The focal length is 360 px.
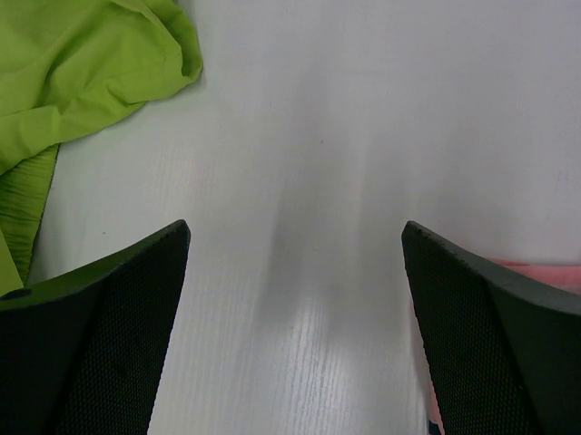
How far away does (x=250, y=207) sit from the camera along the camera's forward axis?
27.8 centimetres

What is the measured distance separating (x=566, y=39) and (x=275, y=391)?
35.8 cm

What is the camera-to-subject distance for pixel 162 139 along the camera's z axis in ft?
1.037

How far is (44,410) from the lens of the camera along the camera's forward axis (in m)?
0.063

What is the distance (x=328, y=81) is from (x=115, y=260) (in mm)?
257

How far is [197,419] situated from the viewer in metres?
0.242

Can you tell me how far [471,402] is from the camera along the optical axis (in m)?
0.086

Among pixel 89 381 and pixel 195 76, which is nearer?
pixel 89 381

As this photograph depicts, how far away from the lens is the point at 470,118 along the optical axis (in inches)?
10.52

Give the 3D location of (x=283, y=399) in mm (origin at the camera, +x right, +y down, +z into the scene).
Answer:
(-6, 128, 235)

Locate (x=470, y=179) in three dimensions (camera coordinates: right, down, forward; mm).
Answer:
(133, -27, 252)

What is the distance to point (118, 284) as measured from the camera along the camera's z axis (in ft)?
0.291

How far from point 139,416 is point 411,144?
0.249 meters

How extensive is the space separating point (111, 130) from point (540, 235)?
0.375m

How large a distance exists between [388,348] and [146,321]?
0.179 m

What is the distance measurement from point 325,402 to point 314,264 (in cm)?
9.5

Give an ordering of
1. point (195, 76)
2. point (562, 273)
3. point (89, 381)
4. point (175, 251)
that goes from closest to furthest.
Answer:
1. point (89, 381)
2. point (175, 251)
3. point (562, 273)
4. point (195, 76)

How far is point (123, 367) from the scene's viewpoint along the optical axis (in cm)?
8.9

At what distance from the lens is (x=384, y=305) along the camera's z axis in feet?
0.784

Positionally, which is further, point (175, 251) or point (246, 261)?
point (246, 261)

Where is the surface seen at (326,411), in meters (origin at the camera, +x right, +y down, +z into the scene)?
(0.023, 0.133, 0.228)

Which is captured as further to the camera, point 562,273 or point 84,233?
point 84,233

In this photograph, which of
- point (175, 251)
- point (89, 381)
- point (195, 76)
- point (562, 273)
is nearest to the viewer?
point (89, 381)
